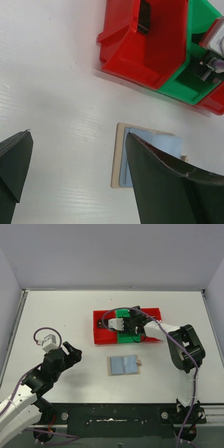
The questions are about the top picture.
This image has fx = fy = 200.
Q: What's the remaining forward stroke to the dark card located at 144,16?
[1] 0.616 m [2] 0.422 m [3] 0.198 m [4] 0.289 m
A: 4
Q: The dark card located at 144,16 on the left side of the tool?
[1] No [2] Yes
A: 1
